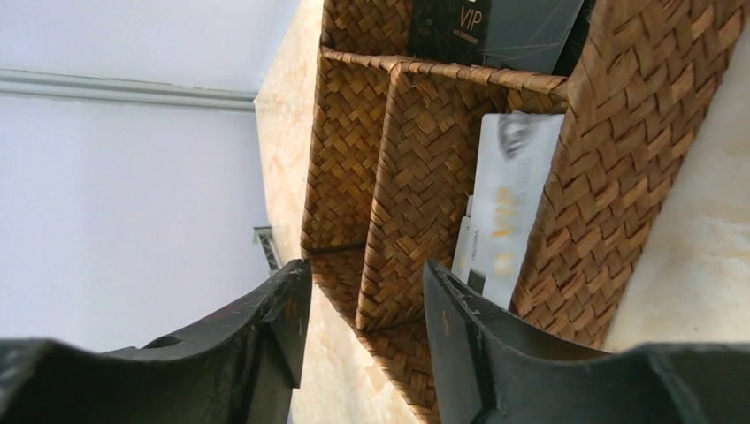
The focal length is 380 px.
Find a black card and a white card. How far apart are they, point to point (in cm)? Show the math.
Black card: at (495, 31), depth ≈ 20.6 cm
White card: at (511, 190), depth ≈ 19.3 cm
Gap in the image plane ≈ 8.7 cm
Depth gap = 20.6 − 19.3 = 1.3 cm
Straight-line distance = √(gap in the image plane² + depth gap²) = √(8.7² + 1.3²) = 8.8 cm
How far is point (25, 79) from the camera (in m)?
0.581
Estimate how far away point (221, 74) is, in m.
0.661
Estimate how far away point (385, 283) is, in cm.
21.9
